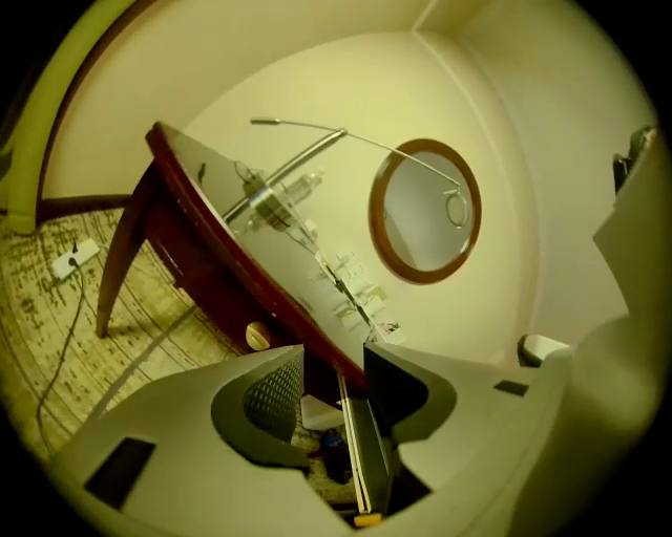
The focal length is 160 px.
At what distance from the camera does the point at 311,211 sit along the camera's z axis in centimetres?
69.2

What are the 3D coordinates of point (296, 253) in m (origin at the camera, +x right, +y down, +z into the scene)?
(-0.167, -0.062, 0.748)

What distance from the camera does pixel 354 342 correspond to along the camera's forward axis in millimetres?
854

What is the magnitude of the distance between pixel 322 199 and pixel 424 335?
1.118 m

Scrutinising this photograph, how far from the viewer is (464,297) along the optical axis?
0.962m

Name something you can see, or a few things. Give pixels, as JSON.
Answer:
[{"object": "dark reddish wooden drawer", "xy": [216, 288]}]

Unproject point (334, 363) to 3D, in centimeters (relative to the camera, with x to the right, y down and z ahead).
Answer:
(0.4, 14.3, 21.2)

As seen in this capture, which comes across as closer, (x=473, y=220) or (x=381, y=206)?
(x=381, y=206)

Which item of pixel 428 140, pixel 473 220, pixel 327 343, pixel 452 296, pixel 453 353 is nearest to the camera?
pixel 327 343

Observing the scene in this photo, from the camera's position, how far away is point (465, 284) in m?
0.931

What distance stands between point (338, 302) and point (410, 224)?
1.779 ft

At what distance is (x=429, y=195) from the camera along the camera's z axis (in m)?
0.727

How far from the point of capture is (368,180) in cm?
67.8

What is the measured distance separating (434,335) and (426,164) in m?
1.145

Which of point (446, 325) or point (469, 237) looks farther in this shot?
point (446, 325)

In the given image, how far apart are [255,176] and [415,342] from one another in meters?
1.296

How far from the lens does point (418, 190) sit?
0.712 meters

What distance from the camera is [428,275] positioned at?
84.9cm
